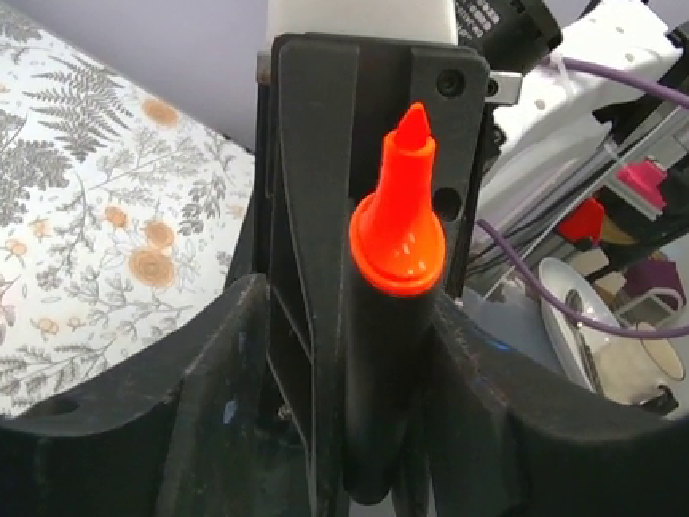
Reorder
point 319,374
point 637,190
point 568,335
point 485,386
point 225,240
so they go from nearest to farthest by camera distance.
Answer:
point 485,386 < point 319,374 < point 225,240 < point 568,335 < point 637,190

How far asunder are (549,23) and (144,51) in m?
0.554

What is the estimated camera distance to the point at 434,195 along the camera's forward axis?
0.169 m

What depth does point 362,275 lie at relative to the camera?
0.099 meters

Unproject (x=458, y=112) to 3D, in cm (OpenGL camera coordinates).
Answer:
(3.1, 3.9, -16.6)

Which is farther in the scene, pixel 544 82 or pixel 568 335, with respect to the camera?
pixel 568 335

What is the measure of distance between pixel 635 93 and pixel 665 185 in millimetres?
1264

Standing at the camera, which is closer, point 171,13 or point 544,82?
point 544,82

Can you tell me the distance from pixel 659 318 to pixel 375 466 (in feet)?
9.189

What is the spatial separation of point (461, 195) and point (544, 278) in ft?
2.533

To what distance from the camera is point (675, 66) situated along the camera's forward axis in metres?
0.417

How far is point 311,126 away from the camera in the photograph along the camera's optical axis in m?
0.163

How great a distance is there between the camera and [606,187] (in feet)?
4.888

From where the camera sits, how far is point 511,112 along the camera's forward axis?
1.169 ft

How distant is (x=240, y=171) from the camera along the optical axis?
2.223ft

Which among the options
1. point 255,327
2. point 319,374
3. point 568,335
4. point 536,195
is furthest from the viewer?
point 568,335

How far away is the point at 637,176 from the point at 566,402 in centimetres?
151.1

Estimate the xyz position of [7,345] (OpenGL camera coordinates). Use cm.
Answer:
(-21.9, -5.6, -40.8)

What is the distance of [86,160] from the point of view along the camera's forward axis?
0.550 metres

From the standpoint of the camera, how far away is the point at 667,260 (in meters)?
2.725

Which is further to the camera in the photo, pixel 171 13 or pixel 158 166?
pixel 171 13

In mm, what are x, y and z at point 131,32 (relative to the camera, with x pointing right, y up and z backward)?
(-235, 249, -673)

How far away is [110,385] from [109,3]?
678mm
